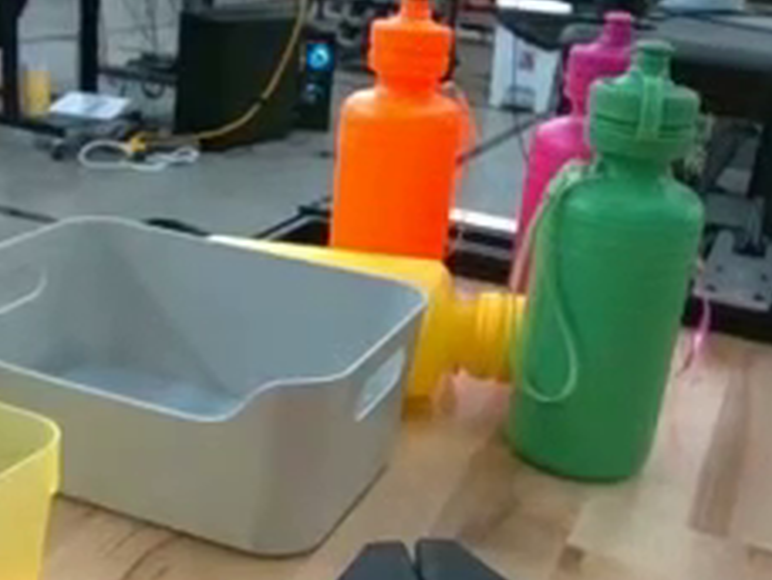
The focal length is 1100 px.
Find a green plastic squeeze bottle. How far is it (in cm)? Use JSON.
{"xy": [618, 241], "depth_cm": 46.7}
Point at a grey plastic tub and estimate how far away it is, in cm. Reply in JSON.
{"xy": [207, 352], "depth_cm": 55.6}
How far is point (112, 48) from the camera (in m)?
5.361
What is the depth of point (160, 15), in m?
5.406
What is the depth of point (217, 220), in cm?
388.6
